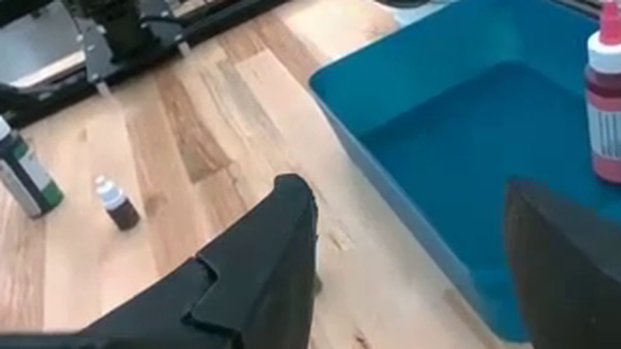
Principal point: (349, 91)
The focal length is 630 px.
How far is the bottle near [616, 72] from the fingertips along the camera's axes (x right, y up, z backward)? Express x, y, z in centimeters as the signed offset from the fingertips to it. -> [13.6, 3.0, -23.8]
